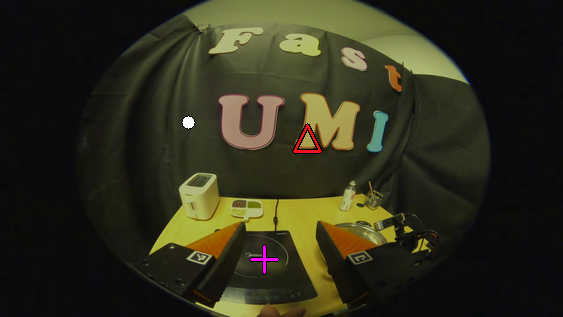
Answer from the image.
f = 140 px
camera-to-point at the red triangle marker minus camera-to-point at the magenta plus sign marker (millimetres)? 363 mm
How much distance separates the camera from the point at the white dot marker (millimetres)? 562 mm
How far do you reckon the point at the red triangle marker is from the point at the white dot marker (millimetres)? 602 mm
